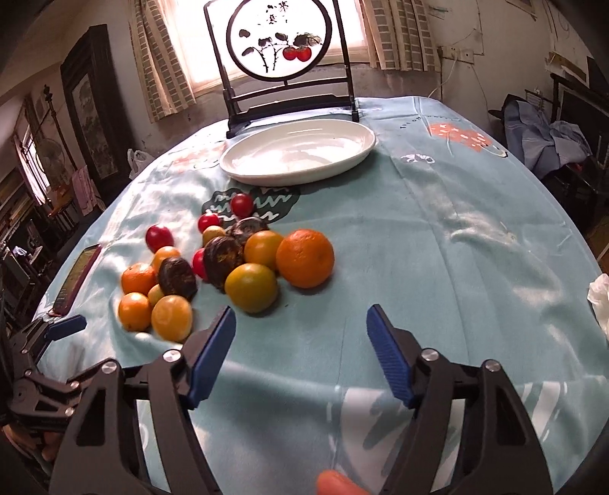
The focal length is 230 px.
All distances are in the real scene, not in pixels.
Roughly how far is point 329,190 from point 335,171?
2.6 cm

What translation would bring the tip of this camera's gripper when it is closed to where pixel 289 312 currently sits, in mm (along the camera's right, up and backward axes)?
(-11, -13, -48)

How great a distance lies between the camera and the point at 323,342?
0.152 meters

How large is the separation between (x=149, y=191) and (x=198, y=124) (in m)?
1.079

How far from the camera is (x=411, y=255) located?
0.188m

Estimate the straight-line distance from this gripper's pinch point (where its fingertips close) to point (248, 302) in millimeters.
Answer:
57

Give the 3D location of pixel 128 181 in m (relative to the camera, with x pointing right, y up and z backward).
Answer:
(-1.254, 0.490, -1.305)

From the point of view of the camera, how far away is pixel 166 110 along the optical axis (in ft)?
3.140

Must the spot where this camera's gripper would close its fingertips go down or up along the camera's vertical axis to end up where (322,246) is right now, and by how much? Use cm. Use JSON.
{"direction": "up", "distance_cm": 3.8}

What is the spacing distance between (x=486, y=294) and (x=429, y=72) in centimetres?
124.2

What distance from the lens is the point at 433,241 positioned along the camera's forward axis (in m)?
0.194

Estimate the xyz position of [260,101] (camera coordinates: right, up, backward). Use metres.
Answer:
(-0.232, 0.816, -1.105)

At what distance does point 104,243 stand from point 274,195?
13.98 inches

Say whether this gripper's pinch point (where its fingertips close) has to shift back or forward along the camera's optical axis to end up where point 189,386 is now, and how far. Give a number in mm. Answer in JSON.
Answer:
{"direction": "back", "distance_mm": 69}

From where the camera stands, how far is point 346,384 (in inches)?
4.99

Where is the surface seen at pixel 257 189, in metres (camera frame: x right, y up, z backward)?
(-0.062, 0.083, -0.316)

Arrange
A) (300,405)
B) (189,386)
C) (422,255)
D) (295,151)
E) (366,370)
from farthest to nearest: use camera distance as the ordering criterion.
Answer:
(295,151)
(422,255)
(366,370)
(300,405)
(189,386)

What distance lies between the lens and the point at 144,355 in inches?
6.14

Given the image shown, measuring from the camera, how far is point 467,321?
132 mm

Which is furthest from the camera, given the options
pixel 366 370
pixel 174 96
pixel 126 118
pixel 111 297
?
pixel 126 118

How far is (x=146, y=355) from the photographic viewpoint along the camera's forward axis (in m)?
0.155

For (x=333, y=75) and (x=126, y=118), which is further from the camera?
(x=126, y=118)

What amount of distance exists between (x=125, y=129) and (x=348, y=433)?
6.462 feet

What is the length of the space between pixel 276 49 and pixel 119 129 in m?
1.444

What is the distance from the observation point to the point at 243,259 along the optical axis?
8.11 inches

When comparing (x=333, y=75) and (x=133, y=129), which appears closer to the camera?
(x=333, y=75)

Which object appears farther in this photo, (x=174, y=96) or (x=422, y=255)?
(x=174, y=96)
